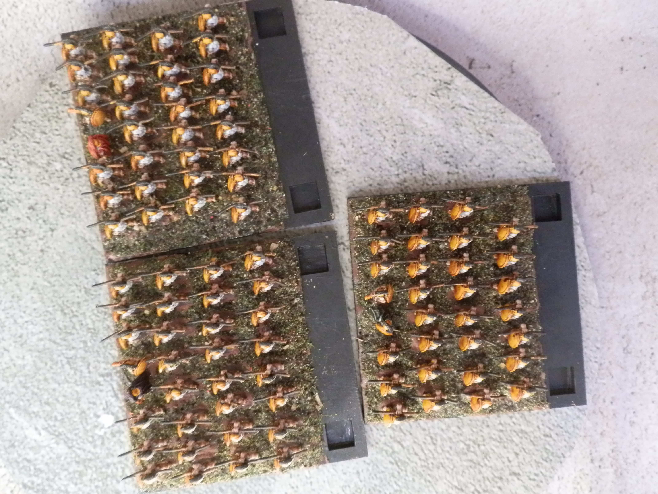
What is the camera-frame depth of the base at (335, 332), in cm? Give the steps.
Edge pixels: (315, 233), (348, 459)
Physical span parallel to the image plane: about 6.1 cm
Span in the image = sqrt((348 - 315)^2 + (459 - 233)^2) = 228 px
Focal length: about 530 px
Distance from the camera = focal length * physical span / span in the image = 530 * 6.1 / 228 = 14.2 cm
